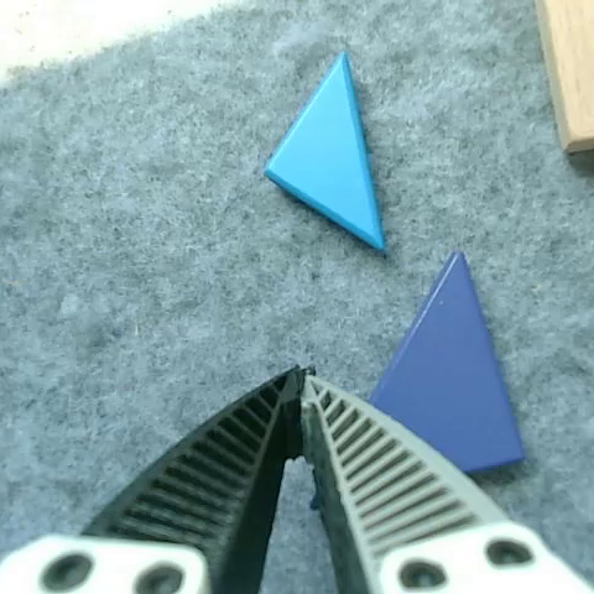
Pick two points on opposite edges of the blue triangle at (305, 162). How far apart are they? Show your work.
Physical size ≈ 2.4 cm
Edge pixels: (264, 171), (365, 151)
Apparent size = √((365 - 264)² + (171 - 151)²) = 103 px
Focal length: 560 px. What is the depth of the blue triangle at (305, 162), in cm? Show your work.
Depth = focal length · physical size / apparent size = 560 · 2.4 / 103 = 13.0 cm
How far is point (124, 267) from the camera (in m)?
0.147
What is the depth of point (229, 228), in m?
0.141
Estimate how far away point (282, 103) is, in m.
0.141
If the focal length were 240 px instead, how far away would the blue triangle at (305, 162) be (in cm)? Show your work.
Depth = focal length · physical size / apparent size = 240 · 2.4 / 103 = 5.6 cm
